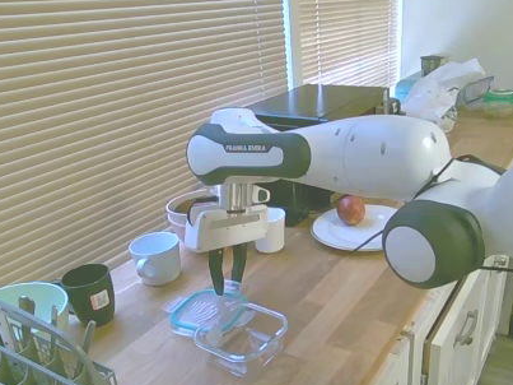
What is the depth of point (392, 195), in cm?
65.7
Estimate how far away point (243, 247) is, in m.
0.997
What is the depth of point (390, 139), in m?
0.608
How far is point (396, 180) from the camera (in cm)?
61.7
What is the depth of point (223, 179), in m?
0.785
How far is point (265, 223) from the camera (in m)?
1.024
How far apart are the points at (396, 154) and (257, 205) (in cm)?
42.9
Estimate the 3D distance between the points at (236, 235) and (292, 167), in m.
0.317
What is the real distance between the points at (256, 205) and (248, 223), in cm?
3.9
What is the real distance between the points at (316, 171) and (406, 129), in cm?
13.6
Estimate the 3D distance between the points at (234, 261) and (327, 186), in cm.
37.4
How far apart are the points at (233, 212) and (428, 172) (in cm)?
43.5
